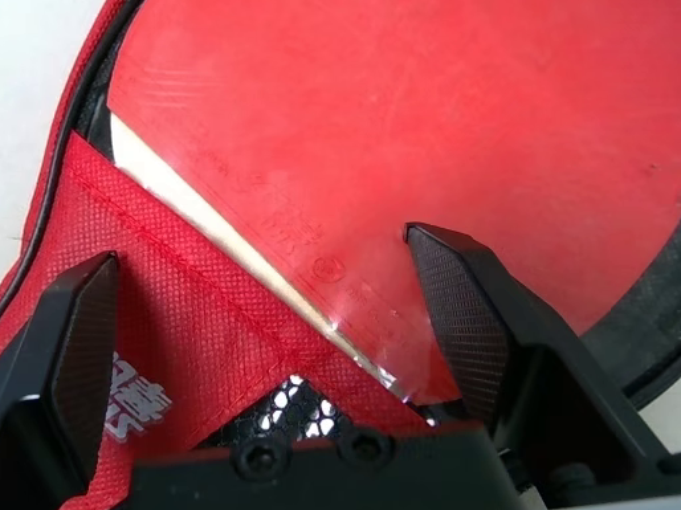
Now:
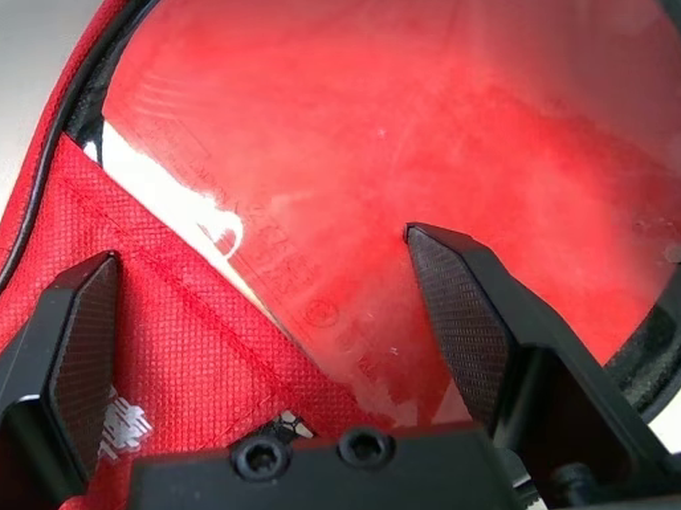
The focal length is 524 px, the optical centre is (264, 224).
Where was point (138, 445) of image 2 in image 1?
[161, 418]
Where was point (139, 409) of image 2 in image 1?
[159, 386]
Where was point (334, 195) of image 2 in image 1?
[339, 169]
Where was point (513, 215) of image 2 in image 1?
[529, 172]
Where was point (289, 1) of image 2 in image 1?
out of view
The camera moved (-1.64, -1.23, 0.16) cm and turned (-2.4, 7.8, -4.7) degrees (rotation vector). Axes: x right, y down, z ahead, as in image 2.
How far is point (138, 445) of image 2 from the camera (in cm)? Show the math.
Same point in image 1: (161, 418)
Lens distortion: small
Corrected for the turn = (161, 418) rotated by (2.4, -7.8, 4.7) degrees = (71, 388)
Shift in x = 71 - 138 = -67 px
Pixels from centre = 71 - 264 = -193 px
Depth = (focal length * move right - pixels from centre * move ahead) / shift = (524 * (-1.64) - (-193) * 0.16) / (-67) = (-859.36 - (-30.88)) / (-67) = -828.48 / (-67) = 12.4 cm
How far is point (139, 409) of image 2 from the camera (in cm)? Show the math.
Same point in image 1: (159, 386)
Lens distortion: small
Corrected for the turn = (159, 386) rotated by (2.4, -7.8, 4.7) degrees = (71, 356)
Shift in x = 71 - 139 = -68 px
Pixels from centre = 71 - 264 = -193 px
Depth = (focal length * move right - pixels from centre * move ahead) / shift = (524 * (-1.64) - (-193) * 0.16) / (-68) = (-859.36 - (-30.88)) / (-68) = -828.48 / (-68) = 12.2 cm
